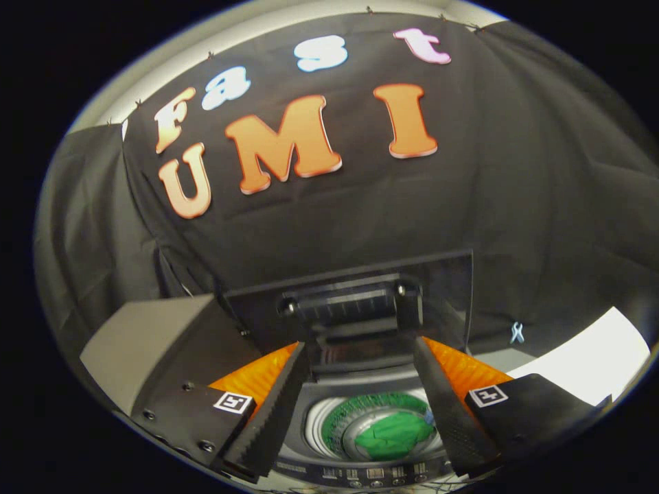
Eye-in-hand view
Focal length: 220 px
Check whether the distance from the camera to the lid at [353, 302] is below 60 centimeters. yes
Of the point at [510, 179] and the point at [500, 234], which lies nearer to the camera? the point at [510, 179]
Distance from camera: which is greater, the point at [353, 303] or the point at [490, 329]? the point at [490, 329]
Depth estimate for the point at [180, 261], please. 104.9 centimeters
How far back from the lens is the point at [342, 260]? 84.8 centimeters
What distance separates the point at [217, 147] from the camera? 73.1 centimeters
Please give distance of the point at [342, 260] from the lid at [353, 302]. 54.1 centimeters
